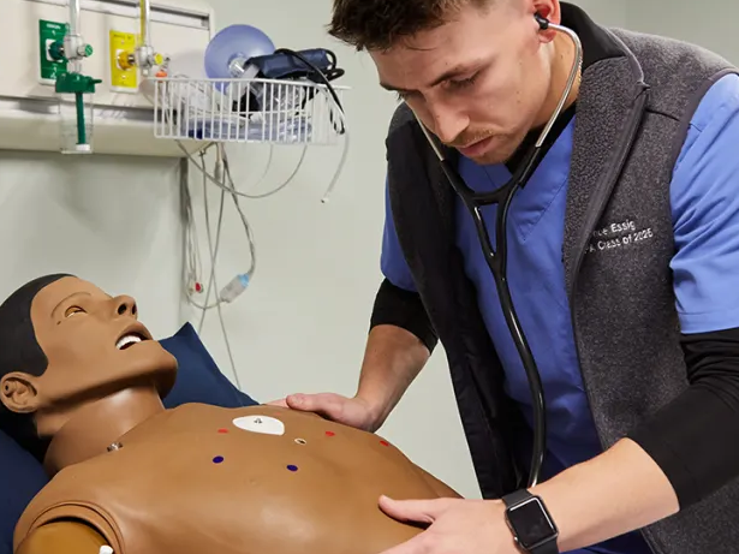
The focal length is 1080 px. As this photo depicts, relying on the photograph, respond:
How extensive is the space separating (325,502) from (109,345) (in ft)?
1.42

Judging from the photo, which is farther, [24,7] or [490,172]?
[24,7]

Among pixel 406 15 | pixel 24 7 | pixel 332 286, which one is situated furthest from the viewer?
pixel 332 286

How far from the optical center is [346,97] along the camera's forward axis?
2.57m

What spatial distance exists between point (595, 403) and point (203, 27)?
114cm

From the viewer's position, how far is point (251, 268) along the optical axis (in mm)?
2241

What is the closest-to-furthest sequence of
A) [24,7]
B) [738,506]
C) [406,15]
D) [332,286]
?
[406,15] < [738,506] < [24,7] < [332,286]

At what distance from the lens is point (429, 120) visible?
1.32 metres

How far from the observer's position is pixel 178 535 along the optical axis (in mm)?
1211

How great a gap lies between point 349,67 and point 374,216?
0.37m

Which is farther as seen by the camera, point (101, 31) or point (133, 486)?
point (101, 31)

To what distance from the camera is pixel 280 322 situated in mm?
2415

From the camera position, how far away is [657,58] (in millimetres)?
1405

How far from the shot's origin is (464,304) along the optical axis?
1553mm

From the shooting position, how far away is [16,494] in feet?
4.80

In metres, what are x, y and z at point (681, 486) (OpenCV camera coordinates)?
(0.34, 0.23, 1.17)

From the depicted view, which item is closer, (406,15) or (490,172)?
(406,15)

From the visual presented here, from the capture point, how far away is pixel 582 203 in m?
1.35

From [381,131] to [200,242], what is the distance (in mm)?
662

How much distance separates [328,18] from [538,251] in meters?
1.23

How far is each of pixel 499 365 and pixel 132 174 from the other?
0.90 metres

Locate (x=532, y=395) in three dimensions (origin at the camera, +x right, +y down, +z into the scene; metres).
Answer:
(0.22, 0.16, 1.43)

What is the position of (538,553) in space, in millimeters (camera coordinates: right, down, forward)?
(178, 290, 1131)
